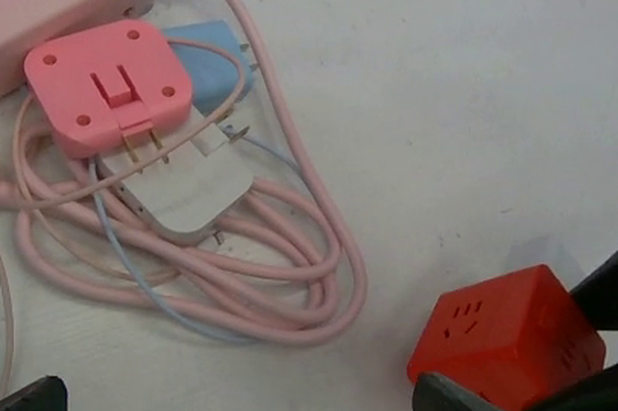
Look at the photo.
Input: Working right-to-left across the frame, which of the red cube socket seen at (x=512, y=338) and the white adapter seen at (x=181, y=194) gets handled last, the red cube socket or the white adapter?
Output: The white adapter.
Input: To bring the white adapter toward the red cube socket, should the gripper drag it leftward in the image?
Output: No.
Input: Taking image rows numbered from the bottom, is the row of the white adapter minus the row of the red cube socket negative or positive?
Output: Positive.
